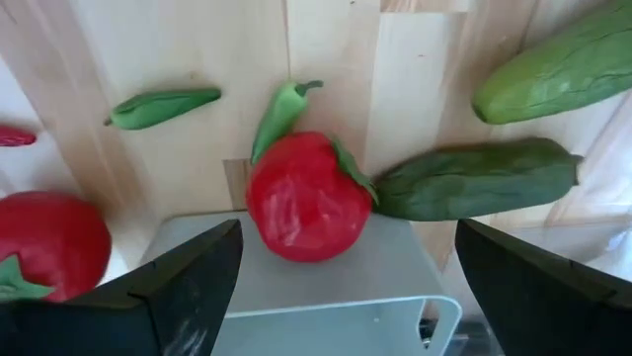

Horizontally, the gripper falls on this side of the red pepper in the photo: right
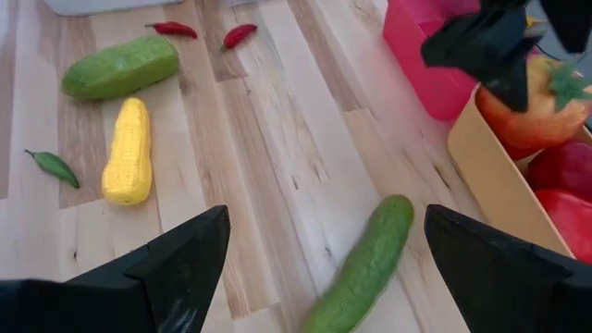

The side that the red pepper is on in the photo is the right.
